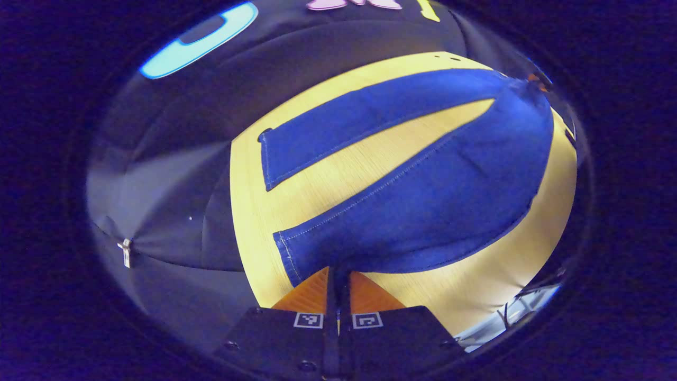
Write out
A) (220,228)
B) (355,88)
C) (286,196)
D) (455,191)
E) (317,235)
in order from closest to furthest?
1. (455,191)
2. (317,235)
3. (286,196)
4. (355,88)
5. (220,228)

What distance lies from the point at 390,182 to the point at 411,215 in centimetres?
5.5

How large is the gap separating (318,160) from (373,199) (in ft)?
0.41

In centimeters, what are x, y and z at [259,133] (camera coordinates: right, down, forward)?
(-22.0, -19.4, 41.3)

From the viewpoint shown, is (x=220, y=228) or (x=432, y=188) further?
(x=220, y=228)

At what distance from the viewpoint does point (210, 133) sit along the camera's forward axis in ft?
1.24

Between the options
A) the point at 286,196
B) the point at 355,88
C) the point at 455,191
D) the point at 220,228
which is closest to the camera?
the point at 455,191

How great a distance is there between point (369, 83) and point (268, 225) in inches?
17.77

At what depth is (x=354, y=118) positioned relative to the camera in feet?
0.97

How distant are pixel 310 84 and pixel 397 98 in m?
0.30

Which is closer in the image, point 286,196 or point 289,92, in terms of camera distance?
point 286,196

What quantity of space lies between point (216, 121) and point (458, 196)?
1.923ft

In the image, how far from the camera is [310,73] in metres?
0.38

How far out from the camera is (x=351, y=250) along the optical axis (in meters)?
0.19

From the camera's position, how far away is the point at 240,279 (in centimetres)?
43.3

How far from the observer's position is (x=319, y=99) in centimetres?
38.9

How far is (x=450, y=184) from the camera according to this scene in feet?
0.58

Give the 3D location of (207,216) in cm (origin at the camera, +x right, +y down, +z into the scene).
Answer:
(-44.2, 8.7, 44.4)

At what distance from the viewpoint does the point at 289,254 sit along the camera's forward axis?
0.717 feet

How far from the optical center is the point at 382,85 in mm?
322

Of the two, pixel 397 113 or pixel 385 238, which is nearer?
pixel 385 238

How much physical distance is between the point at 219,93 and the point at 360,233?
0.48 m

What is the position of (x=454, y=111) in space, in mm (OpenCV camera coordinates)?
(213, -172, 222)
